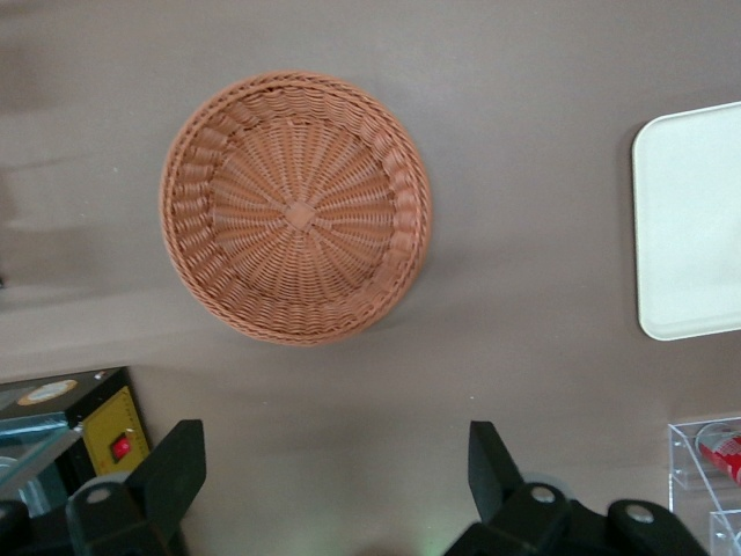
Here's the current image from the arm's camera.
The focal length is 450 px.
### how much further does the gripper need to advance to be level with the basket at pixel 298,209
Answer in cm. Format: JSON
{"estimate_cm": 37.7}

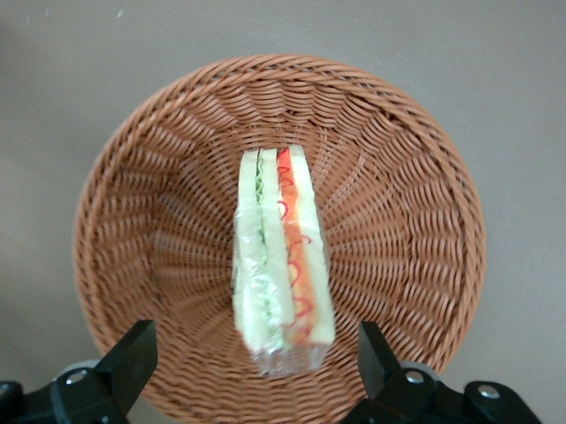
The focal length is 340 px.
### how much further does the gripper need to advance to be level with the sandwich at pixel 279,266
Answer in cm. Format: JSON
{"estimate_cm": 3.4}

